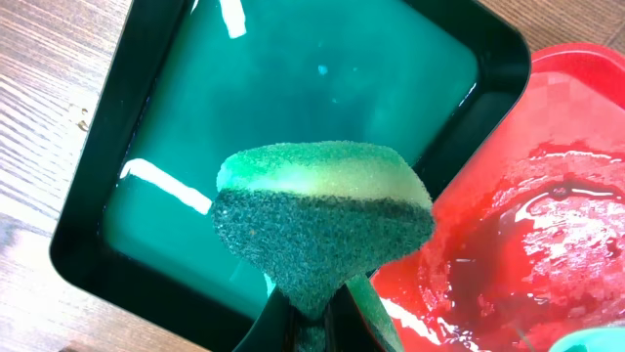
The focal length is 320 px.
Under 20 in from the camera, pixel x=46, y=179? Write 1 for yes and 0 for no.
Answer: 1
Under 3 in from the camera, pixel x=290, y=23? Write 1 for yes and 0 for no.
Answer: 0
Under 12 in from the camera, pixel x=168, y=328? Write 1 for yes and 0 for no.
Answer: 1
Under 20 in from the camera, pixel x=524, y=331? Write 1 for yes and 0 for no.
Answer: 1
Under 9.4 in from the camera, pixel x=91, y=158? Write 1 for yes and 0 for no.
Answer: 1
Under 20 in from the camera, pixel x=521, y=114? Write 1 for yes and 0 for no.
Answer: 1
